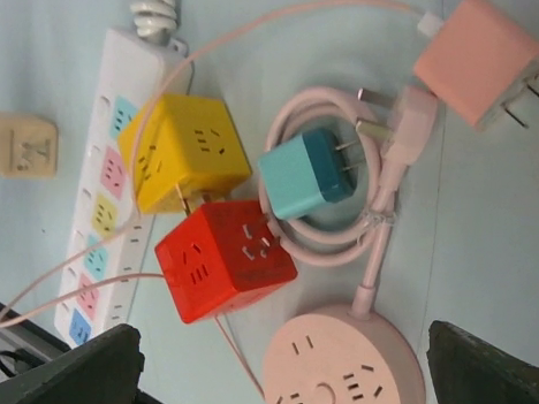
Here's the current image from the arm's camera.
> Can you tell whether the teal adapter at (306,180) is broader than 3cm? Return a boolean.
True
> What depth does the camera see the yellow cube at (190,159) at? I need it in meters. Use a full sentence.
The distance between the lens and the yellow cube at (190,159) is 0.306m.
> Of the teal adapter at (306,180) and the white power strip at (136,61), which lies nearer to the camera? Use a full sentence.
Between the teal adapter at (306,180) and the white power strip at (136,61), the lens is nearest to the teal adapter.
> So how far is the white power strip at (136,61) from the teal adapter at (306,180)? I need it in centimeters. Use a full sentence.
In the real scene, the white power strip at (136,61) and the teal adapter at (306,180) are separated by 18.1cm, point to point.
